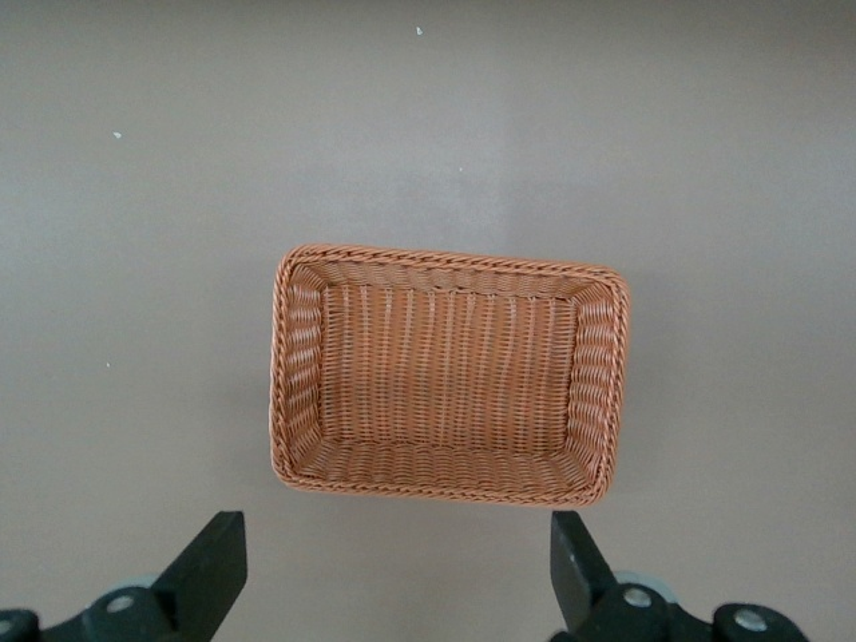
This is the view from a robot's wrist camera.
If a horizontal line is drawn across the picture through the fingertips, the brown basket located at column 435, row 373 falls above it.
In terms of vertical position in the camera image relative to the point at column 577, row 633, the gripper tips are further up.
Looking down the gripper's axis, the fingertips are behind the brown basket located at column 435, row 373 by 40 centimetres.
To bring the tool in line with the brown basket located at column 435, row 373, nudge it right.
